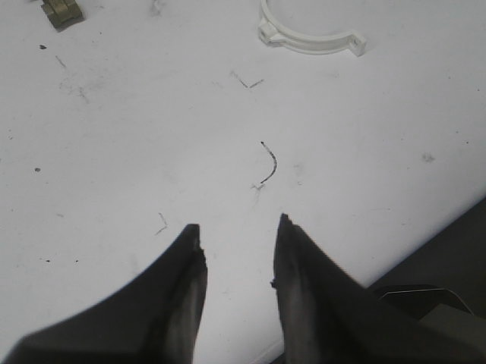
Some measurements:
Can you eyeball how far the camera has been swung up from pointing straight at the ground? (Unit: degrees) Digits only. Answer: 22
